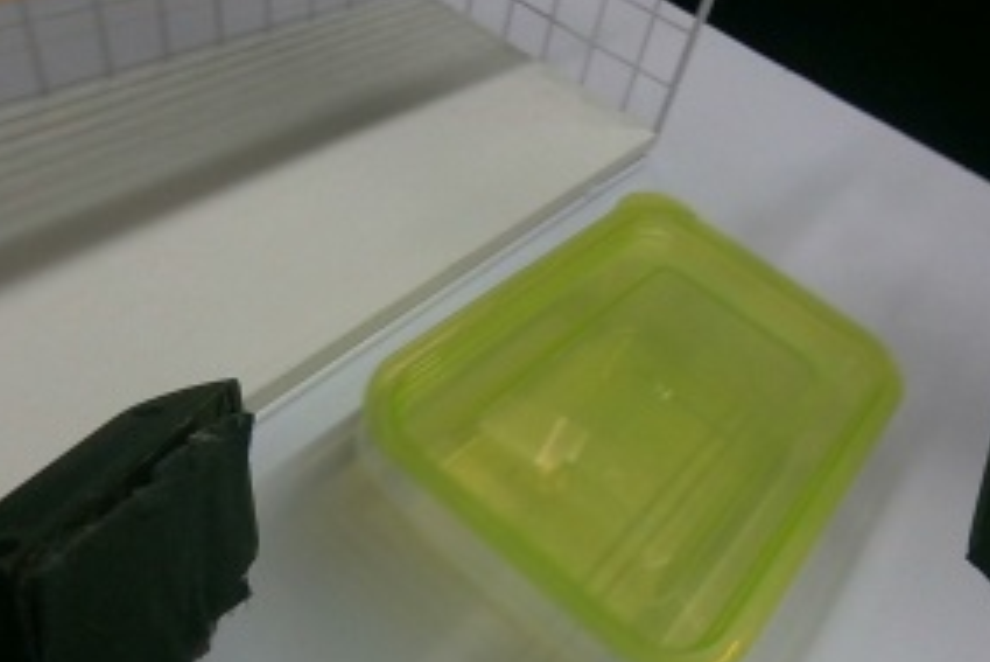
What's the lid at x=638, y=411's width? Use mm. Just the number.
=> 110
Estimate the camera's range to the lid at x=638, y=411. Use mm. Just the number.
=> 268
